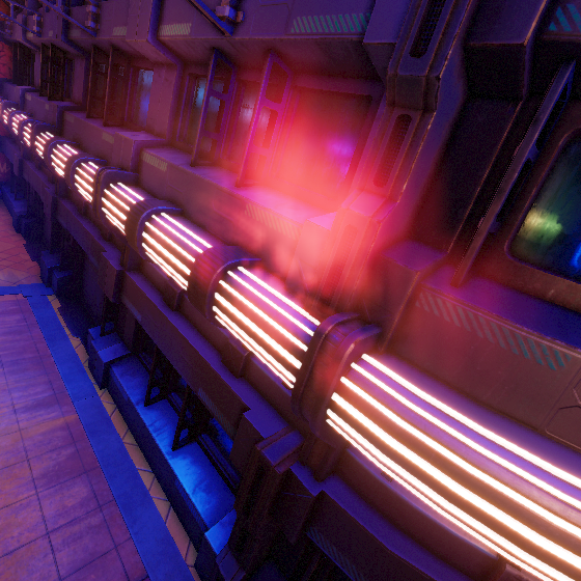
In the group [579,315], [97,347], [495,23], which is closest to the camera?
[495,23]

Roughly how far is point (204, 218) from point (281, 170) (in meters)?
1.24

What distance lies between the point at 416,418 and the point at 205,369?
10.6ft

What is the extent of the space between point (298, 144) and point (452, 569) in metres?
4.74

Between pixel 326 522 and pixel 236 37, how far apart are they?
18.0ft

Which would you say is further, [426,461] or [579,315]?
[579,315]

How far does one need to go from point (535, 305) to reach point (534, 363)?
1.62 feet

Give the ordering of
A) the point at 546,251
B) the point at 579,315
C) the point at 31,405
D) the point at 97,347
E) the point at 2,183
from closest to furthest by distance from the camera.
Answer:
the point at 579,315
the point at 546,251
the point at 31,405
the point at 97,347
the point at 2,183

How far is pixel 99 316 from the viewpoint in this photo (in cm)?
926

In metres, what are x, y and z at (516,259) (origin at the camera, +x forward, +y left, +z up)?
(2.75, -1.83, 0.26)

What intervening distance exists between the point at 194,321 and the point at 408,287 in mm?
3801

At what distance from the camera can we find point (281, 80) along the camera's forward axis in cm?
400

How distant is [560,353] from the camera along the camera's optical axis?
2.27 metres

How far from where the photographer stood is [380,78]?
3.21 metres

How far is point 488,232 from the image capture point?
8.18ft

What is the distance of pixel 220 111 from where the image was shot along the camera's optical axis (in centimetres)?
483

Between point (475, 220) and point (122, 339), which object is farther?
point (122, 339)

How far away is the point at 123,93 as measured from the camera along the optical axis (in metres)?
6.98

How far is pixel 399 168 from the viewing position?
99.1 inches

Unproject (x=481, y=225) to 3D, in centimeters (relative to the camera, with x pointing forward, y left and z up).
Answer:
(247, -140, 48)

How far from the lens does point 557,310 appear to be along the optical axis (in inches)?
102

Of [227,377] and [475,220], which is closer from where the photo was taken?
[475,220]

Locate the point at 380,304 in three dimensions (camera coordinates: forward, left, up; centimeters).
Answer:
(274, -73, -11)
